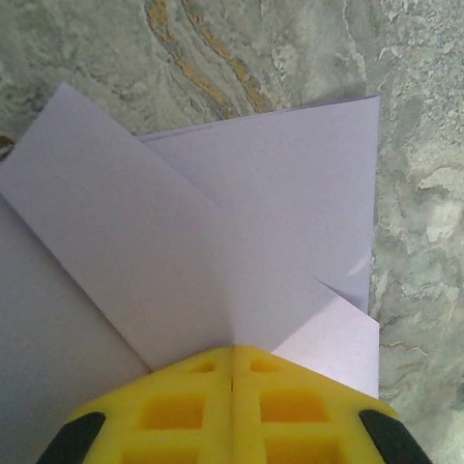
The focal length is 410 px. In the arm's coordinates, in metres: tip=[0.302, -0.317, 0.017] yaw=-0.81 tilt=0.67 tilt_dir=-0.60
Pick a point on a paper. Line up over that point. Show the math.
Paper: at (18, 349)
Going straight down, the gripper lands at: (225, 366)
Gap right in the image ≈ -0.040 m
Gap up in the image ≈ 0.024 m
Image right, in the arm's axes = (cos(yaw), sin(yaw)) = (cos(-0.81), sin(-0.81)) = (0.689, -0.724)
Image up, in the arm's axes = (-sin(yaw), cos(yaw)) = (0.724, 0.689)
Move = gap right · image right + gap up · image up = -0.040 · (0.689, -0.724) + 0.024 · (0.724, 0.689) = (-0.010, 0.045) m
New position = tip + move = (0.302, -0.317) + (-0.010, 0.045) = (0.292, -0.272) m
Distance to move = √((-0.010)² + 0.045²) = 0.046 m
Lined up before moving (within 0.02 m)? 0.046 ≥ 0.02, so no
